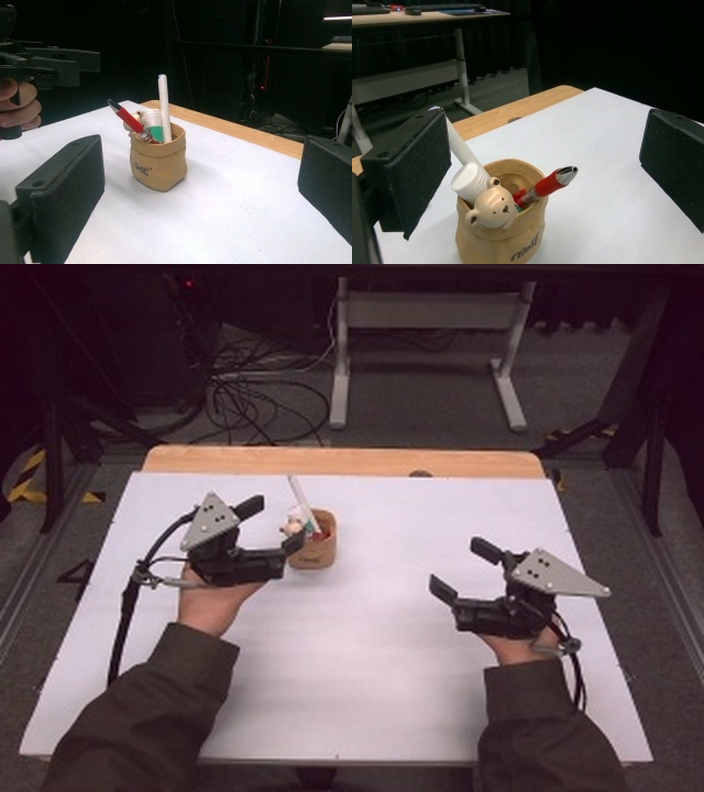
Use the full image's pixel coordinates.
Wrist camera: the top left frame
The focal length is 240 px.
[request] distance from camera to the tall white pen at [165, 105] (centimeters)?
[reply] Depth: 35.1 centimeters.
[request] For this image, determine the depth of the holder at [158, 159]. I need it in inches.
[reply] It's roughly 12.2 inches from the lens.
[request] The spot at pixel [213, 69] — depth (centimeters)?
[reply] Close to 157.6 centimeters.
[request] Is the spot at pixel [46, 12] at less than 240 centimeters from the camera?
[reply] Yes.
